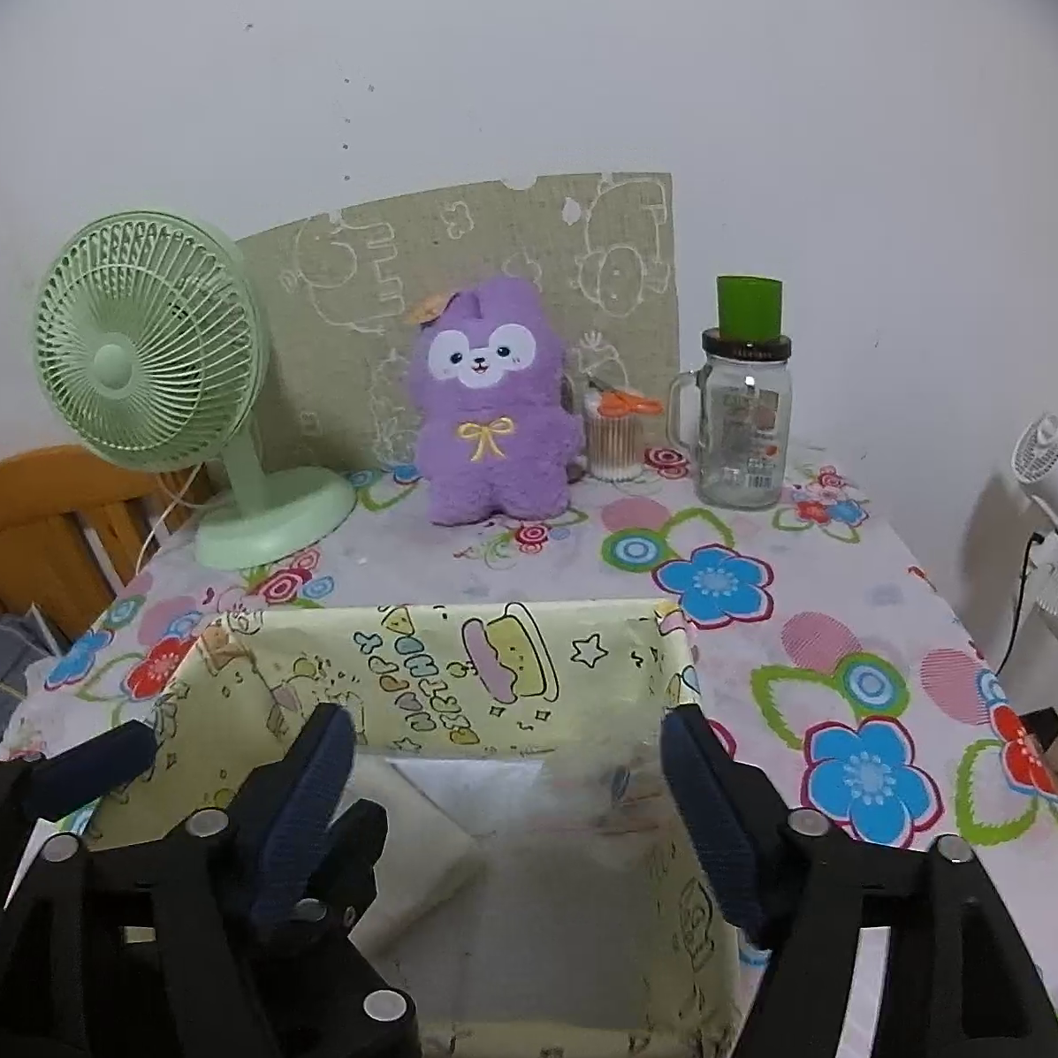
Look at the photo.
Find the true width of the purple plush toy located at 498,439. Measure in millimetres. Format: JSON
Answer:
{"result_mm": 115}
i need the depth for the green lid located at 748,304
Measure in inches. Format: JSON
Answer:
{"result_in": 13.1}
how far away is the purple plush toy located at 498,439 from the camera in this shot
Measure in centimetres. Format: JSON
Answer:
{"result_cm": 41.6}
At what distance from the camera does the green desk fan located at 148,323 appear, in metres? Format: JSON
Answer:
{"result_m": 0.283}
